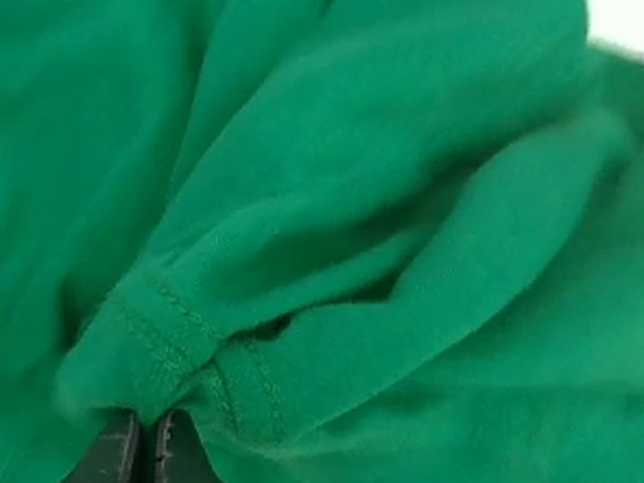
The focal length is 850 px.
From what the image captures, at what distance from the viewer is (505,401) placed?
0.797 feet

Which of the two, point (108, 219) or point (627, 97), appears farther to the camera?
point (627, 97)

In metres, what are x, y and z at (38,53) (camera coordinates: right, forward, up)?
(-0.088, 0.260, 0.058)

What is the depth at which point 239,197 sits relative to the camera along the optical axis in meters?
0.213

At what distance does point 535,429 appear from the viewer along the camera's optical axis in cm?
24.7

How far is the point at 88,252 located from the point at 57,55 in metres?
0.063

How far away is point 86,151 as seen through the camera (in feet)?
0.839

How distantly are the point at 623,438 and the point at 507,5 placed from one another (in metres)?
0.128

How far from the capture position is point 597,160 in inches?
9.90

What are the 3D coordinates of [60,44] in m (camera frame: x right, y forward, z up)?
(-0.081, 0.260, 0.061)

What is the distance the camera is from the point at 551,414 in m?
0.248

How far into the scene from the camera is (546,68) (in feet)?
0.840

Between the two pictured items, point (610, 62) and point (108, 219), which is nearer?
point (108, 219)

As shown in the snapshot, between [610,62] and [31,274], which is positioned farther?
[610,62]

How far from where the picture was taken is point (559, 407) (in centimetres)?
24.9

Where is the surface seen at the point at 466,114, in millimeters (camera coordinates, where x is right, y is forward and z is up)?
(38, 243, 34)

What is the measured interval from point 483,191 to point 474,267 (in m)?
0.023

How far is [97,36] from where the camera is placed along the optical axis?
0.856ft

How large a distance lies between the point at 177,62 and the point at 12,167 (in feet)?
0.197

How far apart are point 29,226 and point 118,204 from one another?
0.028 meters
